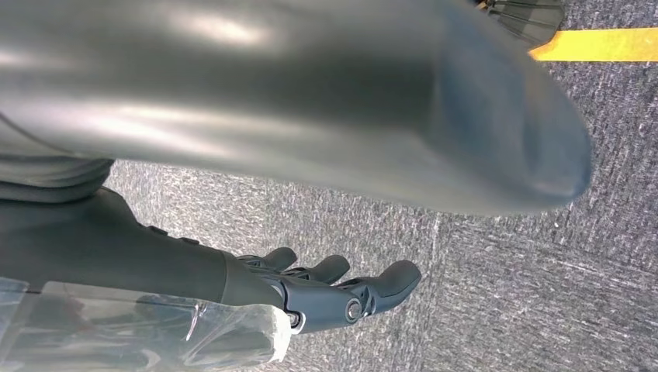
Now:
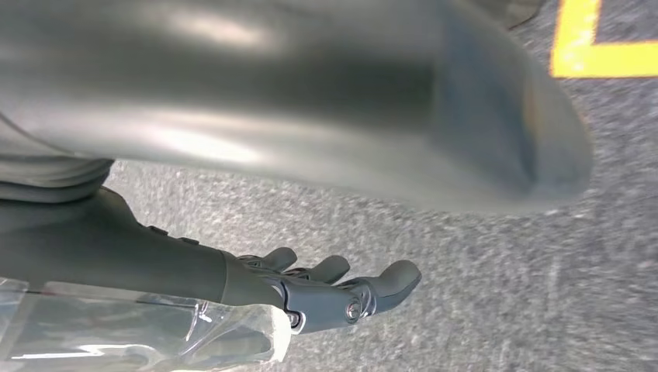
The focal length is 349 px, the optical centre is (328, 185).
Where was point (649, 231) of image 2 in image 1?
[619, 243]
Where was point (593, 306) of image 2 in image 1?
[564, 312]
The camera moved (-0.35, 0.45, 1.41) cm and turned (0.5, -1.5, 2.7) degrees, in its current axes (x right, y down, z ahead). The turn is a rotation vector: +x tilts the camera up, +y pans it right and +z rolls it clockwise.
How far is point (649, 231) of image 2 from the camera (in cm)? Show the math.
Same point in image 1: (619, 243)
Lens distortion: small
Corrected for the turn = (619, 243) rotated by (-0.5, 1.5, -2.7) degrees = (638, 233)
Disparity in x = 638 - 649 = -11 px
Pixels from centre = 638 - 328 = 310 px
Depth = (focal length × move right - pixels from centre × move ahead) / disparity = (349 × (-0.35) - 310 × 1.41) / (-11) = (-122.15 - 437.1) / (-11) = -559.25 / (-11) = 50.8 cm
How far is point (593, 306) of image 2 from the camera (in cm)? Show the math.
Same point in image 1: (564, 312)
Lens distortion: small
Corrected for the turn = (564, 312) rotated by (-0.5, 1.5, -2.7) degrees = (584, 306)
Disparity in x = 584 - 593 = -9 px, too small to triangulate
Depth ≈ 56.9 cm
